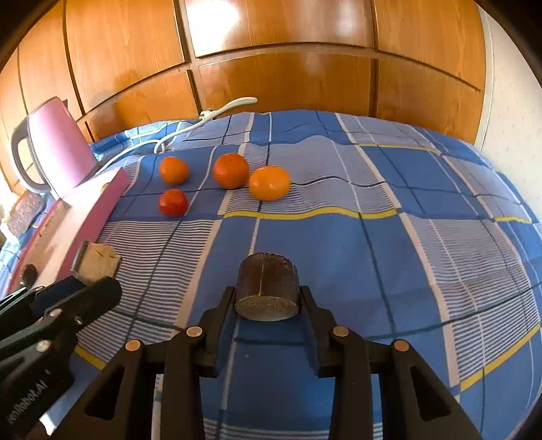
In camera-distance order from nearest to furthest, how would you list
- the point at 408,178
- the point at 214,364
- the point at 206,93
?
the point at 214,364, the point at 408,178, the point at 206,93

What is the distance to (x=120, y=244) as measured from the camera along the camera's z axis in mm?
179

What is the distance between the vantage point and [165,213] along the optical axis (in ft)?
0.631

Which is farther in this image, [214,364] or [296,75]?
[296,75]

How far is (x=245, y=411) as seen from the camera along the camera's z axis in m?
0.080

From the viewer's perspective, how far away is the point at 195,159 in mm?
268

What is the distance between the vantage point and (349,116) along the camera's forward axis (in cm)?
33.9

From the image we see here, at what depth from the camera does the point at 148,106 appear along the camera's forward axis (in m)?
0.377

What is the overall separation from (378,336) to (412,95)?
1.684 ft

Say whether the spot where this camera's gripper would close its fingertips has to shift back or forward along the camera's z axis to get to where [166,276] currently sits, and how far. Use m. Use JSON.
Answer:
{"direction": "forward", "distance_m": 0.019}

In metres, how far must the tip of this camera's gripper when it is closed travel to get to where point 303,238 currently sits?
0.054

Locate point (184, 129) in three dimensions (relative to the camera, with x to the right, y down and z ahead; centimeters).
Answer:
(-12.0, -15.7, 26.0)

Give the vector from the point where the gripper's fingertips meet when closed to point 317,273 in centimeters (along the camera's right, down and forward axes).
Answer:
(3.4, -1.1, 0.7)

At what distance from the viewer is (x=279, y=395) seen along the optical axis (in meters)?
0.085

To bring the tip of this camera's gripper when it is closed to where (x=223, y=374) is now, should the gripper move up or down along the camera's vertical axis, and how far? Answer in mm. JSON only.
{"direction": "down", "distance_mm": 40}

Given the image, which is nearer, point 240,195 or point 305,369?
point 305,369

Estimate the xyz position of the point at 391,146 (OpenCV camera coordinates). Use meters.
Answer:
(0.196, -0.141, 0.260)

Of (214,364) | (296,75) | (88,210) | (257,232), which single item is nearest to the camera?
(214,364)

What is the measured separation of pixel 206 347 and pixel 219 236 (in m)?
0.112

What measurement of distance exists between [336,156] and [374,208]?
0.098 m

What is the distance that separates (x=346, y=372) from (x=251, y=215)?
0.496 feet

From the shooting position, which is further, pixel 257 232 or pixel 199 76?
pixel 199 76

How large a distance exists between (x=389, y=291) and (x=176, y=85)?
1.716 ft

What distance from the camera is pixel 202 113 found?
0.390 meters

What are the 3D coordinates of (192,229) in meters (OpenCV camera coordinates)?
(-0.068, -0.006, 0.183)

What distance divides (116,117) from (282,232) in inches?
22.40

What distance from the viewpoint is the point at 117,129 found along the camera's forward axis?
1.346 ft
